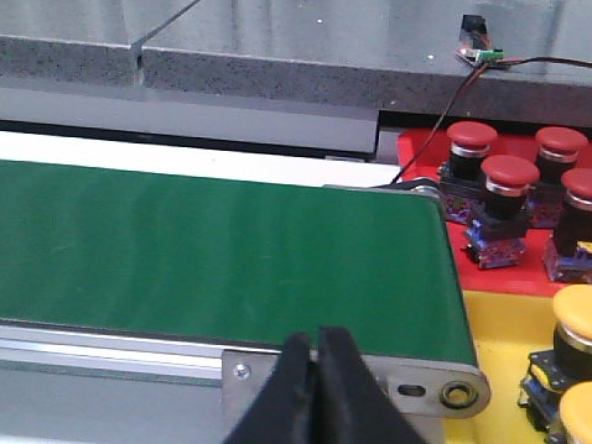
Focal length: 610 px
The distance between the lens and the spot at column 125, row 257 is three hundred thirteen millimetres.
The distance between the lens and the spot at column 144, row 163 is five hundred seventy millimetres.
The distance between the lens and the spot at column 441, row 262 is three hundred twenty-three millimetres.
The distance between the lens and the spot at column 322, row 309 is two hundred eighty-four millimetres.
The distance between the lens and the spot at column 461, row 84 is five hundred twenty-nine millimetres.
